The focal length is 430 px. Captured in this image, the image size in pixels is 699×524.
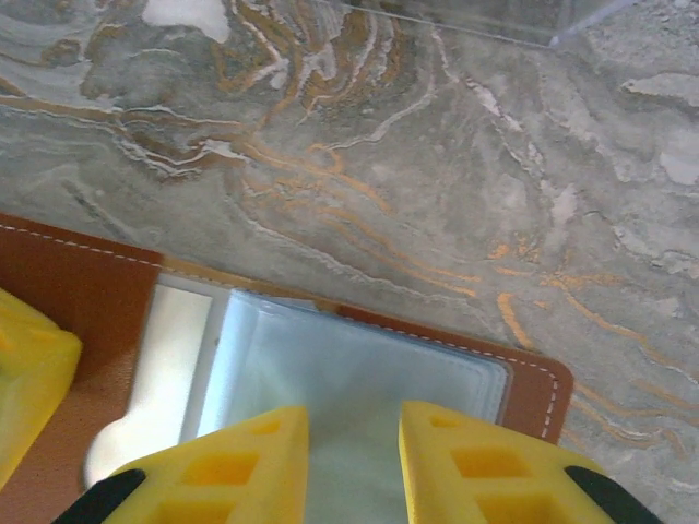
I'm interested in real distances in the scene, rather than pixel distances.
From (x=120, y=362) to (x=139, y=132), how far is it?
2.24 inches

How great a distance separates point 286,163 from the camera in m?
0.104

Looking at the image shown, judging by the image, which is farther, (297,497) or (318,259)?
(318,259)

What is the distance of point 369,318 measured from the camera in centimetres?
10.4

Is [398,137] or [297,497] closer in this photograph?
[297,497]

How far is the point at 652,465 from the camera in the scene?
0.346 feet

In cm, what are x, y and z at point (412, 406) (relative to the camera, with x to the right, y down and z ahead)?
(1.3, 3.0, 8.7)

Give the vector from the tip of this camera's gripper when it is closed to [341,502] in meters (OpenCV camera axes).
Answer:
(-0.003, 0.020, 0.004)

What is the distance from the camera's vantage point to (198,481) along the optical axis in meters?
0.069

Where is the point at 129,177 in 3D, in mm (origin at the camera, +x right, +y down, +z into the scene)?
(-55, -21, 105)

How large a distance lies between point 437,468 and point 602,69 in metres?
0.101

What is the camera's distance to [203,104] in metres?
0.104

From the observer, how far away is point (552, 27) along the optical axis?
4.09 inches

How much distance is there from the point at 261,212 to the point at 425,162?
42 mm

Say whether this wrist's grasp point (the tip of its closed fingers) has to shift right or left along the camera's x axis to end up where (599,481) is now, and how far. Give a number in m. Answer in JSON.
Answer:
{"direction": "right", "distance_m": 0.034}

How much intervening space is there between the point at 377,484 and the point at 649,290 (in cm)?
8.1

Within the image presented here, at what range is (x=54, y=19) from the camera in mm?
104

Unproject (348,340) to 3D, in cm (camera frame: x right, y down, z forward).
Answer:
(0.0, 1.7, 9.5)

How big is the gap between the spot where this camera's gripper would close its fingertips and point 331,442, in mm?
8

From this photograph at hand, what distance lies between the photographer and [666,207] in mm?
105

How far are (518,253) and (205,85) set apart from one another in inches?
3.44

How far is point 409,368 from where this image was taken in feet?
0.314

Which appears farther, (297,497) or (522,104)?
(522,104)

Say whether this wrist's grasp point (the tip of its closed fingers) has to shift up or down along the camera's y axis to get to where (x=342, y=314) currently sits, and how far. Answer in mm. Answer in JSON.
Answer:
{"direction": "up", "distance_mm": 23}

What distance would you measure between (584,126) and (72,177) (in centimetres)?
12.7
